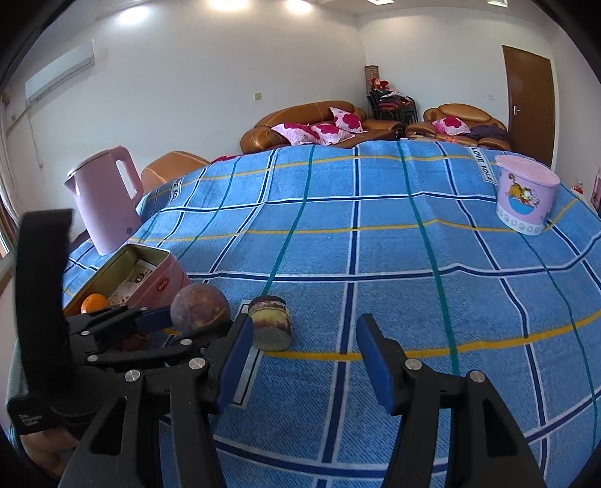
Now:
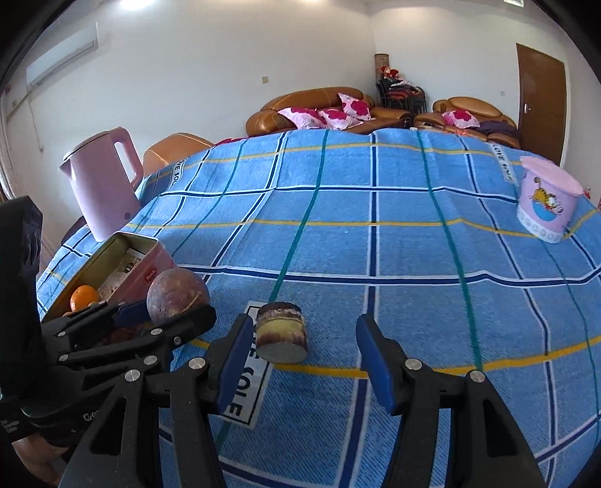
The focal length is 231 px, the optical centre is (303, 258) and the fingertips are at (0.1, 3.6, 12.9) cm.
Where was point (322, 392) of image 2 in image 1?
[305, 374]
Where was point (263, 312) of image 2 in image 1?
[253, 305]
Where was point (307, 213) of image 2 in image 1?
[295, 223]
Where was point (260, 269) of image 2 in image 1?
[252, 273]
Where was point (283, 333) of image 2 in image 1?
[269, 320]
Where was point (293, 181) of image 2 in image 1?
[283, 194]
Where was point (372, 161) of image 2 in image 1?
[354, 172]
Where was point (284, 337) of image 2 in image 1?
[269, 323]
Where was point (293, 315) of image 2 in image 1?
[278, 306]
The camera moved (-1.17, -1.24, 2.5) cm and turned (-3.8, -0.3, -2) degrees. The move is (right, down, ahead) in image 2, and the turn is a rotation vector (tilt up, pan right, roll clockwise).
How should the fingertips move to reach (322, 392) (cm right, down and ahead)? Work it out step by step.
Same point in image 1: (305, 374)
Lens distortion: too large to triangulate
Depth ≈ 12.3 cm
Right of the camera ≈ 1.1 cm
Down from the camera ≈ 8.2 cm
From the fingertips = (right, down, depth) − fingertips = (1.1, 8.2, 12.3) − (0.1, 3.6, 12.9) = (1.0, 4.6, -0.6) cm
Between the fingers? no
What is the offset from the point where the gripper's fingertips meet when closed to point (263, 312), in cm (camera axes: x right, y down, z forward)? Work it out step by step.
Same point in image 1: (253, 305)
Lens distortion: small
Corrected for the turn = (253, 305) rotated by (3.8, 0.3, 2) degrees = (253, 287)
Disparity in y = 287 − 312 = -25 px
Pixels from centre = 287 − 258 = 29 px
Depth = (focal length × move down − pixels from centre × move ahead) ÷ disparity = (231 × (-1.24) − 29 × 2.5) ÷ (-25) = (-286.44 − 72.5) ÷ (-25) = -358.94 ÷ (-25) = 14.4 cm
Right of the camera ≈ -2.5 cm
Down from the camera ≈ 3.5 cm
From the fingertips = (right, down, depth) − fingertips = (-2.5, 3.5, 14.4) − (0.1, 3.6, 12.9) = (-2.6, -0.1, 1.5) cm
Between the fingers? maybe
